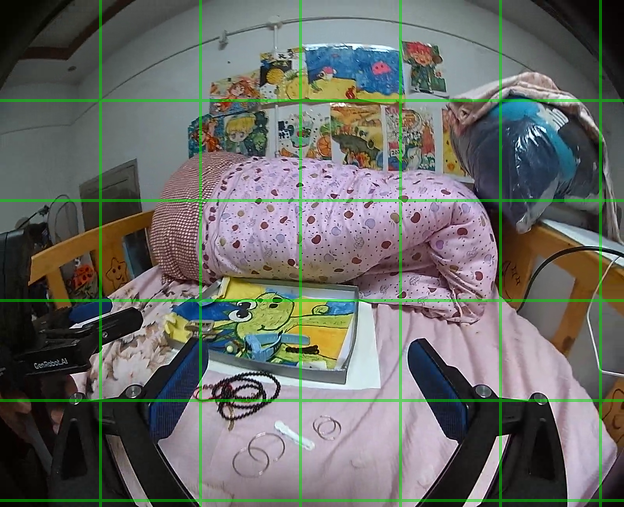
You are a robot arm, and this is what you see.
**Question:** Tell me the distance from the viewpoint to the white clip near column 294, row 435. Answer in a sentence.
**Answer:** It's roughly 24.5cm from the lens.

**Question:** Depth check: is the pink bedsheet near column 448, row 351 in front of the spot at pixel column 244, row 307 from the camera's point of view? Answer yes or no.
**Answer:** yes

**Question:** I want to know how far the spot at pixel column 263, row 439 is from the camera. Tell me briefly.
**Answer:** About 24.0cm.

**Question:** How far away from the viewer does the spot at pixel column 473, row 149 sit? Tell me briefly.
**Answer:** About 42.0cm.

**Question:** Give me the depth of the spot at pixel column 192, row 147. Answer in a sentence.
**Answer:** The depth is 114.1cm.

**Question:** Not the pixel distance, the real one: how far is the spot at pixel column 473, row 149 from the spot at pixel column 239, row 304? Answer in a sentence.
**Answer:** They're about 68.0cm apart.

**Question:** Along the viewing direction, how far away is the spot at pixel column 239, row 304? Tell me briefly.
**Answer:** Approximately 54.0cm.

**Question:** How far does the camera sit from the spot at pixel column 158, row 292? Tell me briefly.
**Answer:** Somewhere near 58.9cm.

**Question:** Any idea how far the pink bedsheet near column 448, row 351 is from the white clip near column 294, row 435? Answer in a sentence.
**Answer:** It comes to 27.6cm.

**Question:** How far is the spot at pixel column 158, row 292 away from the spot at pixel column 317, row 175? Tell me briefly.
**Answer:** Roughly 54.4cm in a straight line.

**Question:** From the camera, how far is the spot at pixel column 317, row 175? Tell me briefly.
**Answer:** Roughly 57.6cm from the viewpoint.

